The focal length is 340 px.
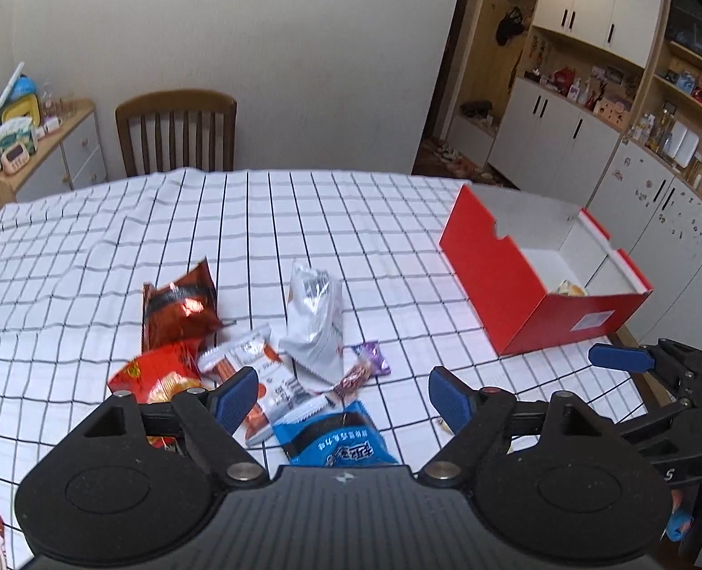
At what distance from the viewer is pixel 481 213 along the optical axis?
0.354m

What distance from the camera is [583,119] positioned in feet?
4.623

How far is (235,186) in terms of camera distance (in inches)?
18.57

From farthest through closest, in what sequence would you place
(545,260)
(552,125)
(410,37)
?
(552,125) > (410,37) > (545,260)

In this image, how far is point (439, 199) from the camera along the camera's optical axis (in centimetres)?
55.0

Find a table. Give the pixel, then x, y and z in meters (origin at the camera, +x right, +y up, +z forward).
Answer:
[348,225], at (-0.004, 0.079, 0.446)

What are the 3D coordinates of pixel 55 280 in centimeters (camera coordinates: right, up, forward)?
(-35.4, 0.8, 28.7)

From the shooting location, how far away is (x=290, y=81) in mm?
923

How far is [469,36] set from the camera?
6.643 ft

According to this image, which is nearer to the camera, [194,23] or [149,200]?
[149,200]

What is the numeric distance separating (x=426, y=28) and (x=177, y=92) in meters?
0.833

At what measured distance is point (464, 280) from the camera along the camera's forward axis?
39.4 cm

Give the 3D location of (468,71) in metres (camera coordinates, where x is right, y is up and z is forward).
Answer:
(0.969, 1.755, 2.234)

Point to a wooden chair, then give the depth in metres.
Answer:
(175,102), 0.796 metres

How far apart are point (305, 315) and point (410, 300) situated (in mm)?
121

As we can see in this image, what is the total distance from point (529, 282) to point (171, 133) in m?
1.056

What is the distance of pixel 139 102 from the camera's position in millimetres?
754

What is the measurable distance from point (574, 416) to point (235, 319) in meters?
0.291

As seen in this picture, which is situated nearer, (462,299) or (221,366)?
(221,366)
